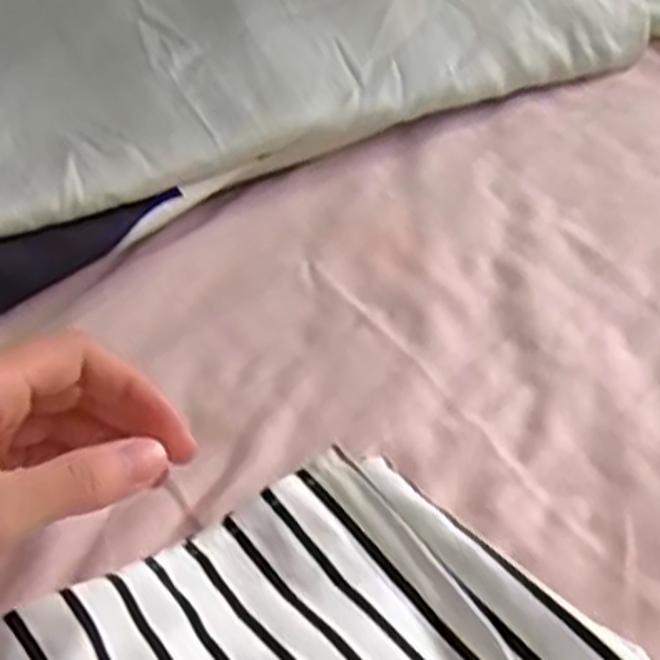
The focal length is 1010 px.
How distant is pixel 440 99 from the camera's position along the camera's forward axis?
23.75 inches

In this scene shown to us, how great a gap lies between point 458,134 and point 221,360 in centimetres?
22.6

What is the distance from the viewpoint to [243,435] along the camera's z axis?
0.452 metres

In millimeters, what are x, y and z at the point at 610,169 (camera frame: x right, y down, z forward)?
(157, -90, 605)

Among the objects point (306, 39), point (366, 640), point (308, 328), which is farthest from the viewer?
point (306, 39)

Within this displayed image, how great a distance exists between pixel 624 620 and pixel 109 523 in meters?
0.204

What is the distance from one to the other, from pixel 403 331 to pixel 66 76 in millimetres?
230

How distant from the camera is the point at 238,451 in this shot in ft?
1.451

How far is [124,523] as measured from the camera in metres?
0.410

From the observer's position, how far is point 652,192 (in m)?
0.593

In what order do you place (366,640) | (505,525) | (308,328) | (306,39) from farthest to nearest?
1. (306,39)
2. (308,328)
3. (505,525)
4. (366,640)

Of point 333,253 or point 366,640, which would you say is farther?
point 333,253

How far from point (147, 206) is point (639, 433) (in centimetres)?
25.8

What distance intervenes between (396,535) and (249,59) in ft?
0.958

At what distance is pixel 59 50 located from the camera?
21.69 inches

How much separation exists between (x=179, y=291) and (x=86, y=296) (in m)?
0.048

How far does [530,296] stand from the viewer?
52.2 cm

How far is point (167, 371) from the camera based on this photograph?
47.0 centimetres

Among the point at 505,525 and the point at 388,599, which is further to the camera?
the point at 505,525

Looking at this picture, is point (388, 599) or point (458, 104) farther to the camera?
point (458, 104)

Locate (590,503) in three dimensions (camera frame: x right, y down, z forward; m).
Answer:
(0.108, 0.073, 0.439)

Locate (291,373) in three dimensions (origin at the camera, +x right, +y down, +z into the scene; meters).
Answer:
(-0.019, 0.021, 0.477)

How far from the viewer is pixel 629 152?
0.618 metres
